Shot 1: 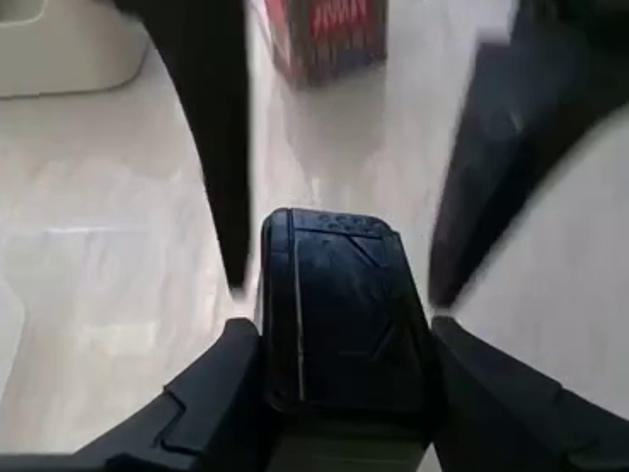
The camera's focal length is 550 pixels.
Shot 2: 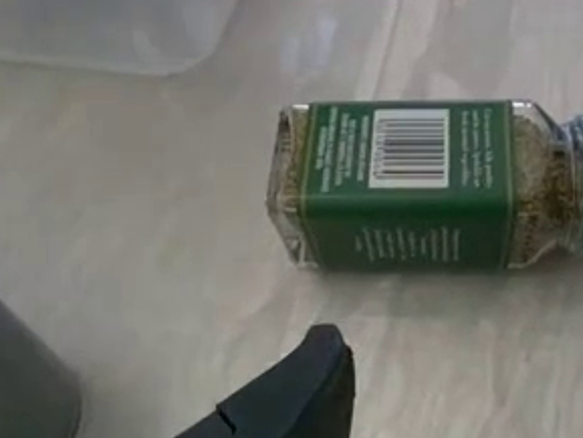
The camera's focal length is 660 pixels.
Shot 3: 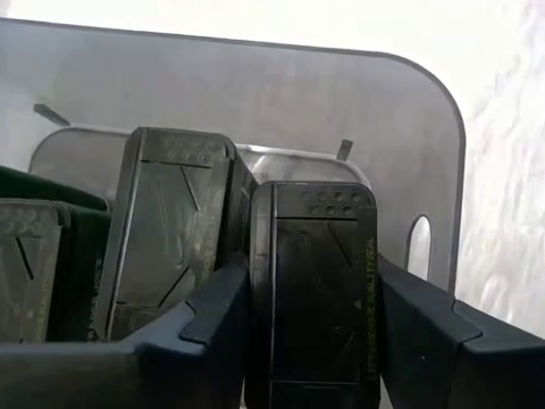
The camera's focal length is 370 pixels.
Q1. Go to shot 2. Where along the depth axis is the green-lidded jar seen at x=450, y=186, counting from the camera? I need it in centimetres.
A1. 18.5 cm

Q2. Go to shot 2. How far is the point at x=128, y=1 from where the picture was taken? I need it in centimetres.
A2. 25.6 cm

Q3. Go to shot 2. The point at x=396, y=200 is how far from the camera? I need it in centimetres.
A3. 18.8 cm

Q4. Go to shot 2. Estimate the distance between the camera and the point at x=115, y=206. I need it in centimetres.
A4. 25.9 cm

